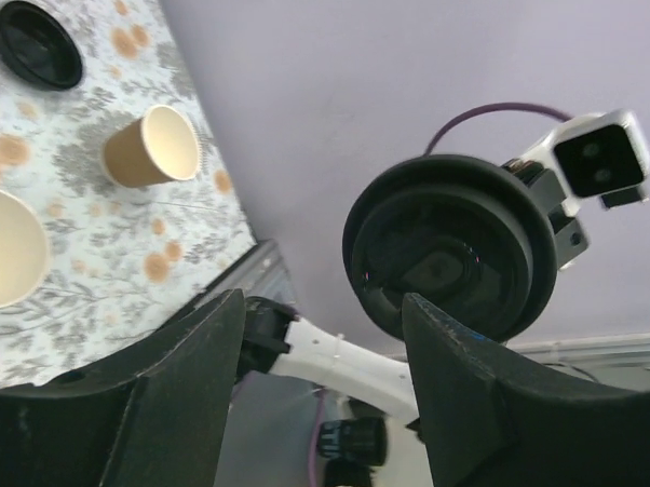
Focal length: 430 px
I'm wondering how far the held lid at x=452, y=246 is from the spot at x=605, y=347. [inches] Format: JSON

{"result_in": 26.6}

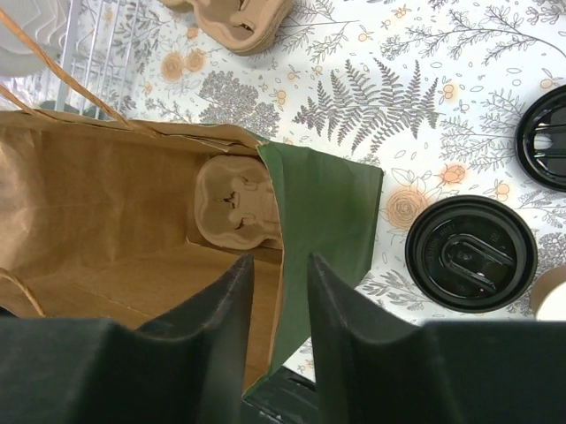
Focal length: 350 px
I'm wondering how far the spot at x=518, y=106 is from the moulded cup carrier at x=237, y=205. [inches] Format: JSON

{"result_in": 11.3}

